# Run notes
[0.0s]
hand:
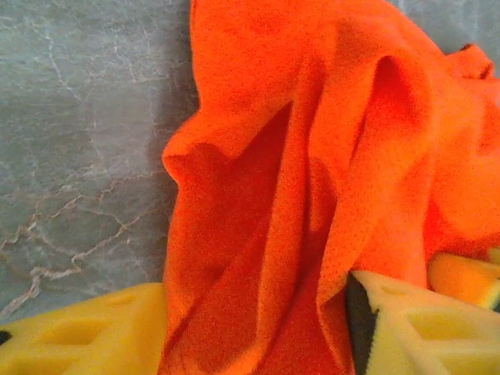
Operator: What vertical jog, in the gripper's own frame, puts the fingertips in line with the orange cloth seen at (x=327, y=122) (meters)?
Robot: 0.037 up
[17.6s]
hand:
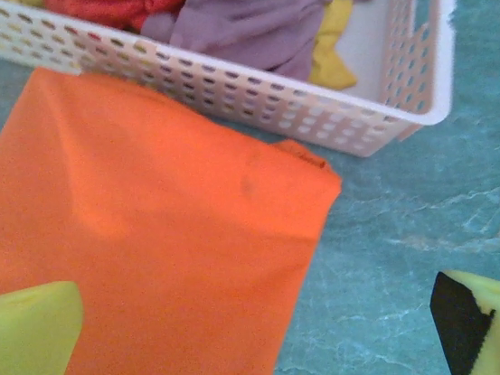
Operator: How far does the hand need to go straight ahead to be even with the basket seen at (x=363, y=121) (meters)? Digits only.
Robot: 0.150
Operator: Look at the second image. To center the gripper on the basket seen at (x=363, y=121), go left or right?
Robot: right
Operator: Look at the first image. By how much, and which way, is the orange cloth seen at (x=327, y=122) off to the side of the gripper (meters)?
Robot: 0.021 right
